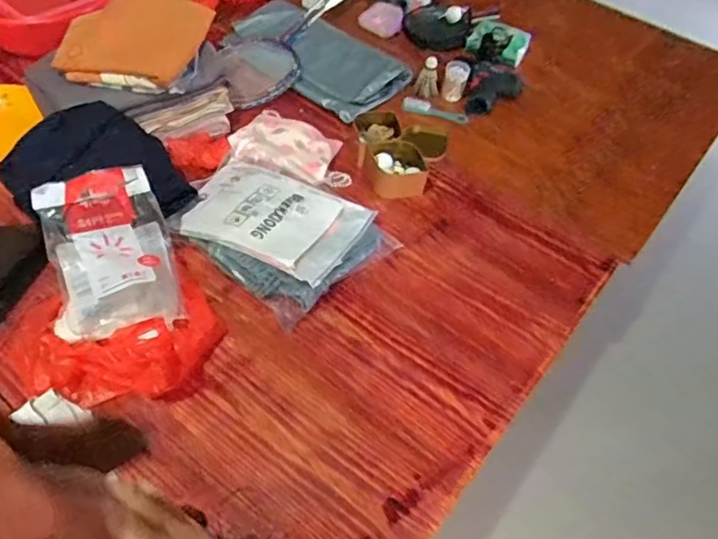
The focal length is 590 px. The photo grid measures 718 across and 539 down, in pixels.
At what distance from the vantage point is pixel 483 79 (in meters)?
1.360

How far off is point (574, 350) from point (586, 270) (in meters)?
0.298

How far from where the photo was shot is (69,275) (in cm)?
87.1

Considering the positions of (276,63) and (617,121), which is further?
(617,121)

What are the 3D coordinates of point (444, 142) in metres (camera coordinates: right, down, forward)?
(0.179, -0.268, 1.259)

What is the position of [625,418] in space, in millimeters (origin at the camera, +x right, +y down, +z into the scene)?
(593, 332, 1355)

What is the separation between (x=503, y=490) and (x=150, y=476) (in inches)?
40.76

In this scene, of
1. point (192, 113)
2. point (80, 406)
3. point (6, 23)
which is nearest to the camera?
point (80, 406)

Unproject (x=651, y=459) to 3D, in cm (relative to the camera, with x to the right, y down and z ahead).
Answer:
(64.8, 42.3, 135.5)

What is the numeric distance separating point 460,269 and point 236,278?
0.395m

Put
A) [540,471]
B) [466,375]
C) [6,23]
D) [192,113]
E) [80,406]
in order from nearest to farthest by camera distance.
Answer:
[80,406] < [466,375] < [192,113] < [6,23] < [540,471]

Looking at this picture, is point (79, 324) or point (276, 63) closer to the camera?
point (79, 324)

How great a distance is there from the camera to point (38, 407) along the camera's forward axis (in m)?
0.755

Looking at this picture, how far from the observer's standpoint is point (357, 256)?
1015mm

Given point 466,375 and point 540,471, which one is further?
point 540,471

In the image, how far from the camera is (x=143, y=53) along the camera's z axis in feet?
3.428

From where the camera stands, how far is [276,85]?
128.3 centimetres

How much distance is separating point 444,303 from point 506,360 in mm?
138

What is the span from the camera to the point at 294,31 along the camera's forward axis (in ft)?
4.658

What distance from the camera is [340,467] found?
808mm

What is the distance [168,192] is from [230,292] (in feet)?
0.727

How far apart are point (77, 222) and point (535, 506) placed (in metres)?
1.255

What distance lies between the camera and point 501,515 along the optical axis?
1.533 meters
